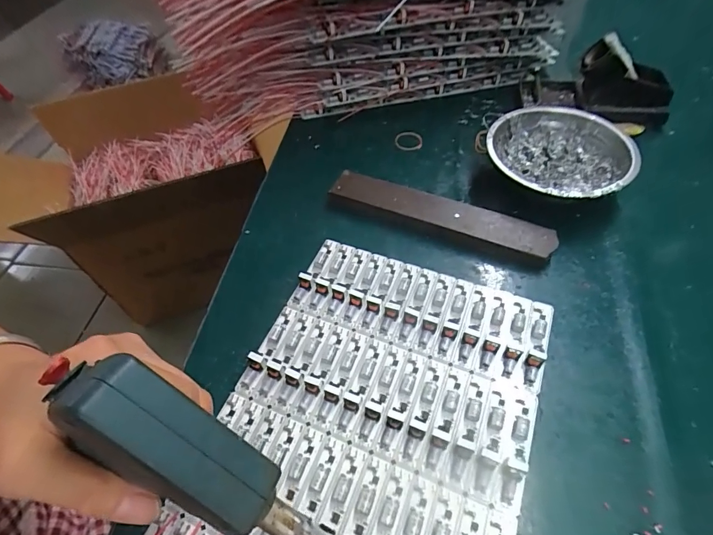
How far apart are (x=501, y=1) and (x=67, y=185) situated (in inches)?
44.26

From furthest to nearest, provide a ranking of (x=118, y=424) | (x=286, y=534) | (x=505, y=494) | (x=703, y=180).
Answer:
(x=703, y=180) → (x=505, y=494) → (x=286, y=534) → (x=118, y=424)

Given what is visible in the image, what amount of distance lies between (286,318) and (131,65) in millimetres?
2709

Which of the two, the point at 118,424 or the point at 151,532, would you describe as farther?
the point at 151,532

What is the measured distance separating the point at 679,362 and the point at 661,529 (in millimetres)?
110

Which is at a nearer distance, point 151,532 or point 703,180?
point 151,532

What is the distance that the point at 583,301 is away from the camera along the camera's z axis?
30.9cm

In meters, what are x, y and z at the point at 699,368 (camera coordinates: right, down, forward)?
(0.234, 0.069, 0.274)

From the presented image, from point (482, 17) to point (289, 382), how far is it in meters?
0.400

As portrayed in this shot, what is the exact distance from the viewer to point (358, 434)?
259 millimetres

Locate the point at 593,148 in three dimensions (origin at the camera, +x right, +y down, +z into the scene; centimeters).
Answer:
(22.8, -11.4, 38.5)

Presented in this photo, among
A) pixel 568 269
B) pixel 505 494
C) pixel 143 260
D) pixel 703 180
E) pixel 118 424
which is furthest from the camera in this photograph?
pixel 143 260

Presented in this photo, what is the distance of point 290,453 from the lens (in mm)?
254

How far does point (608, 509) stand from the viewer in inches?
9.01

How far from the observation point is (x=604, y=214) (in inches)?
14.10

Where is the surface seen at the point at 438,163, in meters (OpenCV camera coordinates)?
(0.085, -0.107, 0.416)

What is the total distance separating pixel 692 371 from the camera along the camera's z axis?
0.273 meters

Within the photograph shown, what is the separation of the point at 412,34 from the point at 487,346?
1.081ft

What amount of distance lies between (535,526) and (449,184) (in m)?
0.282

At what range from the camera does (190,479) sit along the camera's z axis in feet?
0.465

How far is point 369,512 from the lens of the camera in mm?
232

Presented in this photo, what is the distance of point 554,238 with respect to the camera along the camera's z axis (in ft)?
1.093

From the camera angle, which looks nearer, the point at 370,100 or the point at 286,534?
the point at 286,534
